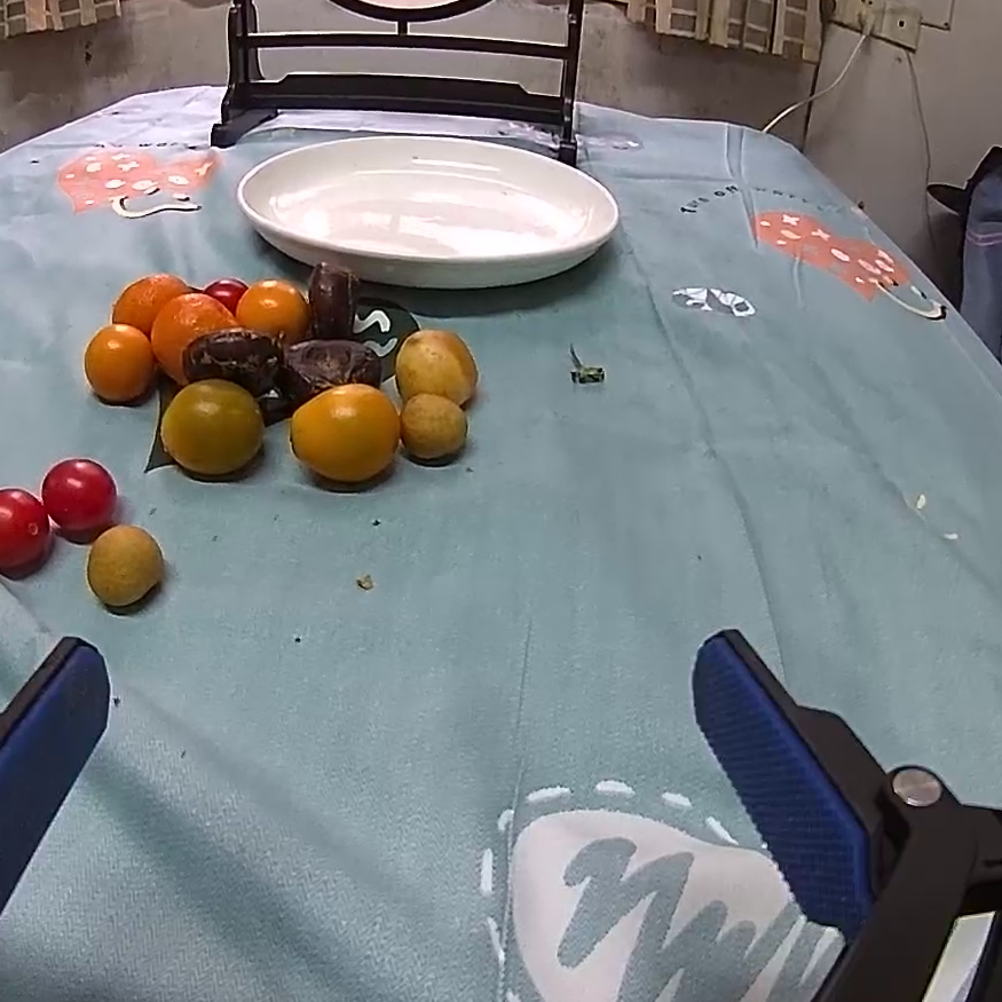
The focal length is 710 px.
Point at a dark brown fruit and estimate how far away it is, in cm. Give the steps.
Position in the image: (238, 356)
Edges: (187, 348), (279, 367)
Apparent span = sqrt((279 - 187)**2 + (367 - 348)**2) = 94 px
True span ~ 3.9 cm
Distance = focal length * true span / apparent span = 710 * 3.9 / 94 = 29.5 cm
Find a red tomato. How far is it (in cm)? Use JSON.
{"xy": [9, 521], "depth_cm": 22.4}
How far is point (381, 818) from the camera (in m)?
0.160
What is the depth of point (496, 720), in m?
0.191
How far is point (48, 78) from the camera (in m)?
1.287
